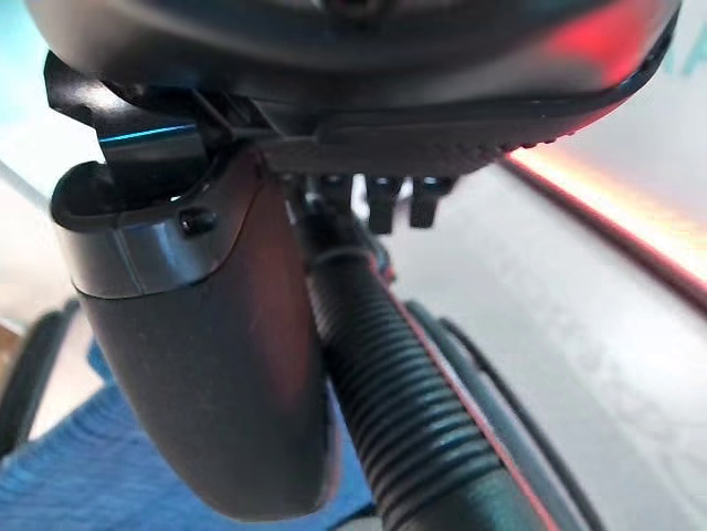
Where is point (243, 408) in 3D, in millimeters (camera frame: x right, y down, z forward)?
(-23, 28, 71)

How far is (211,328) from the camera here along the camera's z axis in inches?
2.41

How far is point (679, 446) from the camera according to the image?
539 mm

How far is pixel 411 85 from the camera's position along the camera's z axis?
0.171 feet

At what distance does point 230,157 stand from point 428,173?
1.86 inches

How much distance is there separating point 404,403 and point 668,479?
0.73 m

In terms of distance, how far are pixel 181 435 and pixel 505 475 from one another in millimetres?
70

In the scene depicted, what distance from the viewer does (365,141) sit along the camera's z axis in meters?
0.07

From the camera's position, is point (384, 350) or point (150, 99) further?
point (384, 350)

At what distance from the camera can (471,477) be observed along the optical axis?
7.0cm

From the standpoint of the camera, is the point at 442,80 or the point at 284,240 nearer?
the point at 442,80

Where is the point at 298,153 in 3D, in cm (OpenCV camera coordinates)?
(-1.1, -2.6, 7.0)

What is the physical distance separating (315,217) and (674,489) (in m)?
0.74

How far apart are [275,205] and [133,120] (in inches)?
1.08

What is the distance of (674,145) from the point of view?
573mm

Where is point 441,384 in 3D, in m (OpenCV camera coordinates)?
(0.022, 0.027, 0.082)

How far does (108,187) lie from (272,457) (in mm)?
66

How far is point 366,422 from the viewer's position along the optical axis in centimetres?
8.1

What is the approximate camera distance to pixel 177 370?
2.51 inches

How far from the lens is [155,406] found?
67 mm

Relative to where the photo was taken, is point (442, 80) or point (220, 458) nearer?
point (442, 80)
